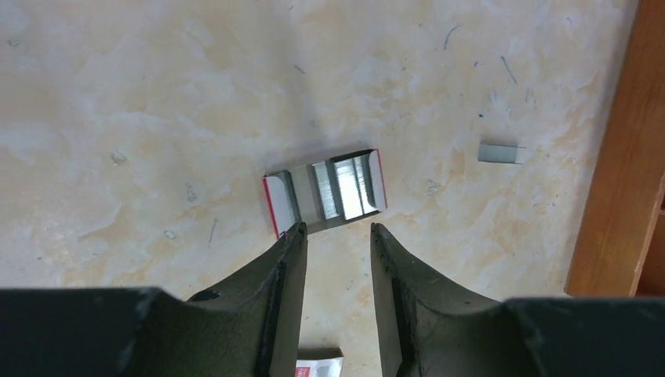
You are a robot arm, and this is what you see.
The camera sees the wooden organiser at (617,263) at a depth of 26.6 cm.
Measured left/right from the fingertips, the wooden organiser at (617,263) sits 22.2 cm to the right.
